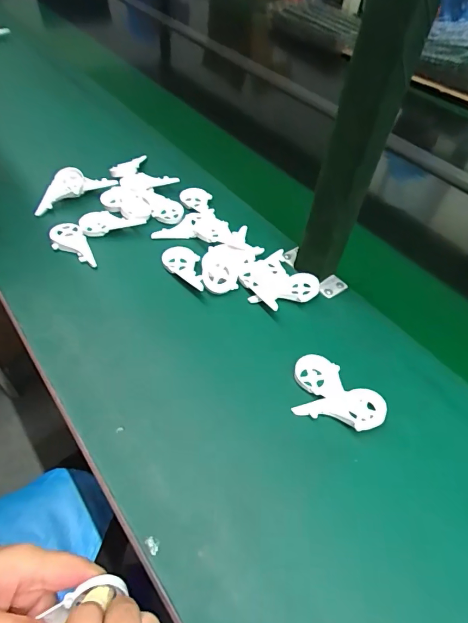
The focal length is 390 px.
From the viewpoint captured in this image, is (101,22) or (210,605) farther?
(101,22)

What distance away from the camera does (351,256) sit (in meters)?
0.606

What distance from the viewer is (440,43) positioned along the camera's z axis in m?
1.046

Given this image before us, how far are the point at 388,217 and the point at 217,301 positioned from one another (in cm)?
107.2

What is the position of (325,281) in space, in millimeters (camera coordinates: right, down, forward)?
(128, -42, 552)

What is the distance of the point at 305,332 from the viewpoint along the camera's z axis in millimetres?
487

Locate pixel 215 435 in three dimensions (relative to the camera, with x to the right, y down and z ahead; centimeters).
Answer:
(-1.9, 12.8, 40.9)

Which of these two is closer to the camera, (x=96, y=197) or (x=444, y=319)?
(x=444, y=319)

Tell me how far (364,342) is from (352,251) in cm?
18.3

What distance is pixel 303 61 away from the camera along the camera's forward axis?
1.387 m

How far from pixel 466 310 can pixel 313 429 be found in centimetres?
29.7

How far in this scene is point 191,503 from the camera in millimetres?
364

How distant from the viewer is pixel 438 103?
3.381 feet

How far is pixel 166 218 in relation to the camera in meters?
0.601

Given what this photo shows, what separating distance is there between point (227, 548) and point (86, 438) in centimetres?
16.6

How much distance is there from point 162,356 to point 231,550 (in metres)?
0.211

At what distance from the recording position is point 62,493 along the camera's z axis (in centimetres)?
54.3

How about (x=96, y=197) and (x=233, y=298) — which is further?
(x=96, y=197)

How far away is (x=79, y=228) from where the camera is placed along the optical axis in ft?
1.835

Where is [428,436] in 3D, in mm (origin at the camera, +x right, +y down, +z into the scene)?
(205, 132, 416)

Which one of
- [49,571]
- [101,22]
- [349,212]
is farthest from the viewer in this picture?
[101,22]

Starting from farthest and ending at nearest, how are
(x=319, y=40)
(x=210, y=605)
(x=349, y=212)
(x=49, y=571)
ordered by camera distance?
(x=319, y=40) → (x=349, y=212) → (x=210, y=605) → (x=49, y=571)

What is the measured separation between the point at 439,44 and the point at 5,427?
5.147 ft
